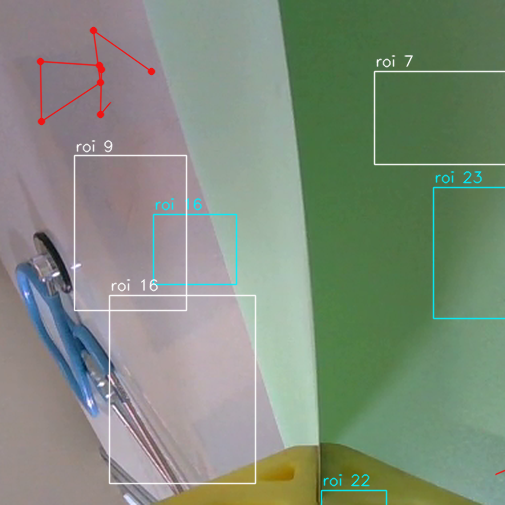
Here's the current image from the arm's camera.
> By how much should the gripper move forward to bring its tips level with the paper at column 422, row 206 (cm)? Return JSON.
{"estimate_cm": 1.7}
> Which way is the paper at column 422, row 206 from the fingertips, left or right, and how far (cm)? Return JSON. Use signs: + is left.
{"left_cm": -1.7}
